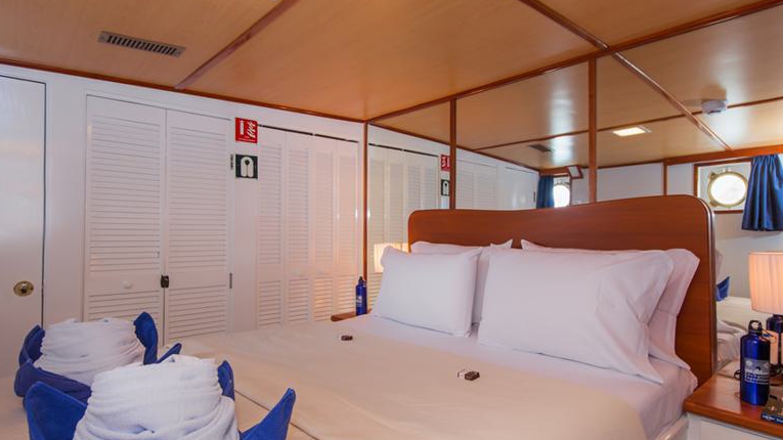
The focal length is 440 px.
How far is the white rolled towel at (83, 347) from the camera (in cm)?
124.4
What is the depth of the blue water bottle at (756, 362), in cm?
138.6
